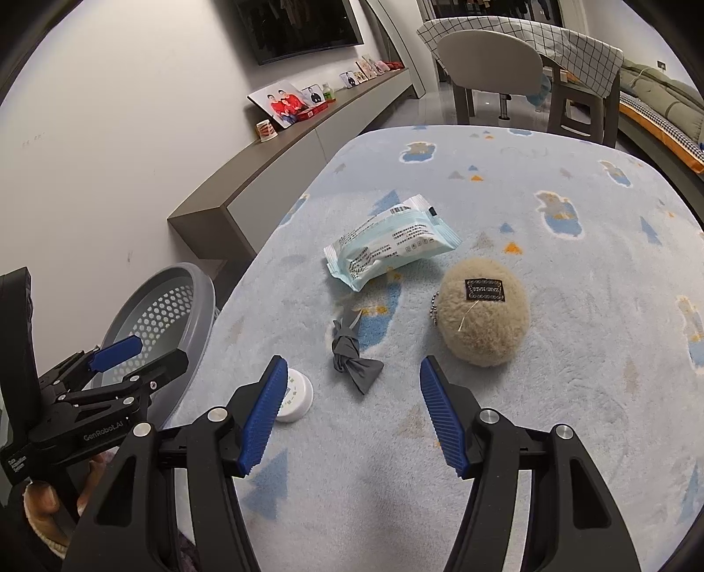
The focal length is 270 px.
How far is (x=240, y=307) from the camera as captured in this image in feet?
0.855

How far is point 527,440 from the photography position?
0.066 meters

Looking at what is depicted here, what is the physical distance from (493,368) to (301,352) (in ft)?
0.473

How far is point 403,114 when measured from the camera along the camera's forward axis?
1.952 meters

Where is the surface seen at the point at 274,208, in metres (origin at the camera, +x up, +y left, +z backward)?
(0.286, 0.246, -0.786)

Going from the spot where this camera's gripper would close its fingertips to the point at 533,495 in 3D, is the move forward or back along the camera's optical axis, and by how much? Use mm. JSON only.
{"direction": "back", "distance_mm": 76}

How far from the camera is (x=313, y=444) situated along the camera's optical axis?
0.162 m

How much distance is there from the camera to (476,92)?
2210 mm

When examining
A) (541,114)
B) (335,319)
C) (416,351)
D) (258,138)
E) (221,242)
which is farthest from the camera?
(541,114)

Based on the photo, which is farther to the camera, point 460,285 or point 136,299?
point 136,299

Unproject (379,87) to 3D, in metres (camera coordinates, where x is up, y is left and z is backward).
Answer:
(1.415, -0.175, -1.383)

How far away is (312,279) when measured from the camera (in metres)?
0.256

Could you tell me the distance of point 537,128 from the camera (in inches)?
54.82

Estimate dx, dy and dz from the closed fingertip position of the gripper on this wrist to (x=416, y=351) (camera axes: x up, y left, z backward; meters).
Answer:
(0.000, -0.043, -0.056)

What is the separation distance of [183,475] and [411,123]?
2273 millimetres

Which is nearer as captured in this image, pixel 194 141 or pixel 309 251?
pixel 309 251

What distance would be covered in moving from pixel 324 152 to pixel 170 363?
1055mm

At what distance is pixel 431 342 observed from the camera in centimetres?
18.6

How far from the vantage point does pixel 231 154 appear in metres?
0.900

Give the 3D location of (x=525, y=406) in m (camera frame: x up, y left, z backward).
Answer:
(-0.068, -0.110, -0.138)

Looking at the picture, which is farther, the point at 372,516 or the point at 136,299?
the point at 136,299

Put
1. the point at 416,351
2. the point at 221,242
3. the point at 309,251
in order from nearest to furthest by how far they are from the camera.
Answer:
the point at 416,351 → the point at 309,251 → the point at 221,242

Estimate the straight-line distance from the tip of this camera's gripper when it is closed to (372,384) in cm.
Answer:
5.5

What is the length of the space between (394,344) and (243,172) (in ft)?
2.540

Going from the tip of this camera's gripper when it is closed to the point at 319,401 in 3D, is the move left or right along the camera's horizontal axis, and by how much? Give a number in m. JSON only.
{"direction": "left", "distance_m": 0.025}

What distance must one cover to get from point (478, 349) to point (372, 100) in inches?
67.09

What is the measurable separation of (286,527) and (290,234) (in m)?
0.297
